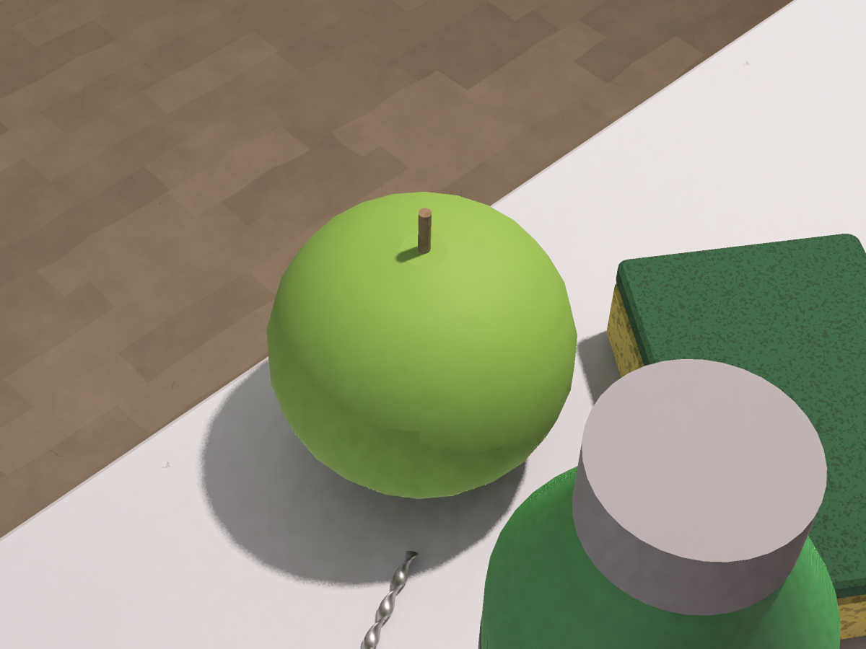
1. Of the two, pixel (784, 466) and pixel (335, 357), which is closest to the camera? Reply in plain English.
Weighing pixel (784, 466) against pixel (335, 357) for camera distance, the nearer is pixel (784, 466).
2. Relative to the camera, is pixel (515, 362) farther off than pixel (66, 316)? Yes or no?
no
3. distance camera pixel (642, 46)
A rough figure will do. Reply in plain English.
Relative to the camera, pixel (642, 46) sits at a depth of 1.82 m.
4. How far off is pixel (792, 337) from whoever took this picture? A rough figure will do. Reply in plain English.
Pixel (792, 337) appears at a camera distance of 0.32 m.
